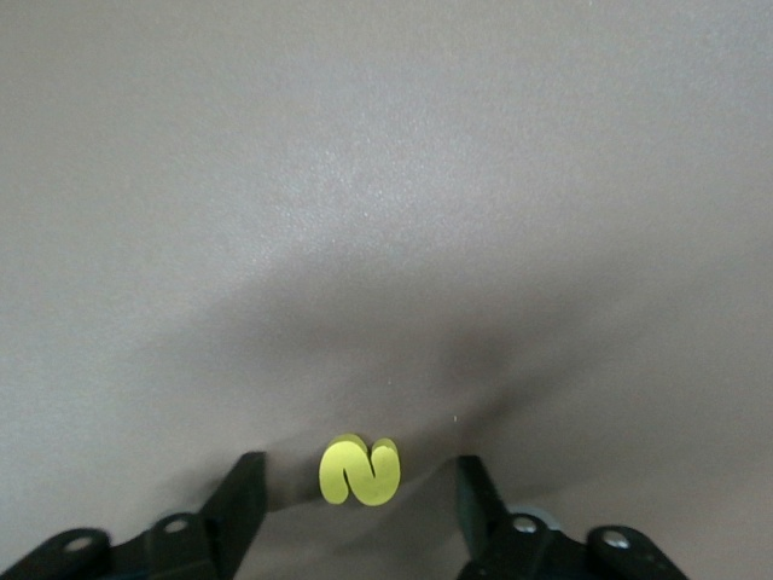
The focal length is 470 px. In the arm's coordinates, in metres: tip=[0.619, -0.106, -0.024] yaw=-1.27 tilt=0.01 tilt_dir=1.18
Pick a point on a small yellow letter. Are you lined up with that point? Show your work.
Small yellow letter: at (375, 477)
Spot straight below the gripper: (360, 472)
Gap right in the picture ≈ 0.005 m
Gap up in the picture ≈ 0.007 m
Picture right, in the arm's axes = (cos(yaw), sin(yaw)) = (cos(-1.27), sin(-1.27)) = (0.296, -0.955)
Picture up, in the arm's axes = (-sin(yaw), cos(yaw)) = (0.955, 0.296)
Move = gap right · picture right + gap up · picture up = 0.005 · (0.296, -0.955) + 0.007 · (0.955, 0.296) = (0.008, -0.003) m
Target = tip + move = (0.619, -0.106) + (0.008, -0.003) = (0.627, -0.109) m
Length of the move = √(0.008² + (-0.003)²) = 0.009 m
Lined up (within 0.02 m)? 0.009 < 0.02, so yes
